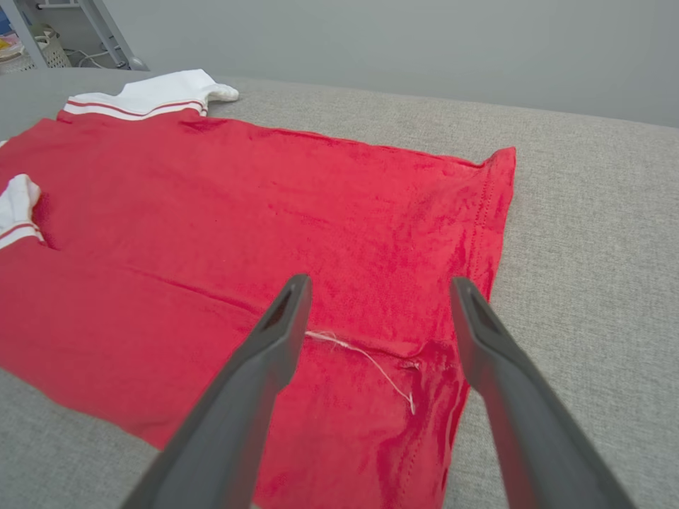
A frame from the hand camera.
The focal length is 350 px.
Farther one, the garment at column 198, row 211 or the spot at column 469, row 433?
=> I think the garment at column 198, row 211.
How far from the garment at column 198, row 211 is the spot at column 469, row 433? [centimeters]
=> 22.1 centimeters
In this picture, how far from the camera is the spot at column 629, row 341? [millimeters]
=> 167 millimeters or so.
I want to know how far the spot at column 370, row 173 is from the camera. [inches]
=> About 10.2 inches from the camera.
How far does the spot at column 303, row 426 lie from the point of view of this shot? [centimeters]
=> 16.5 centimeters or so.
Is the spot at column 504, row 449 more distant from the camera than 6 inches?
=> No.
